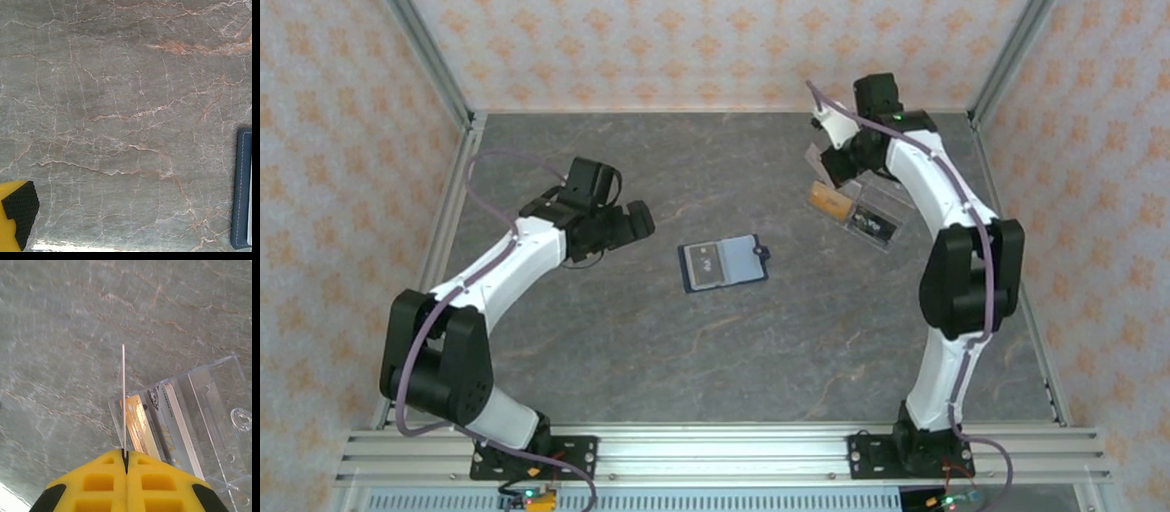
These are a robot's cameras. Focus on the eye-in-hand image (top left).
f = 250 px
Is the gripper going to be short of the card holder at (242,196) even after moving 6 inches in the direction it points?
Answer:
Nope.
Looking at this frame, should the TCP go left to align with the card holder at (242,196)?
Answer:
Nope.
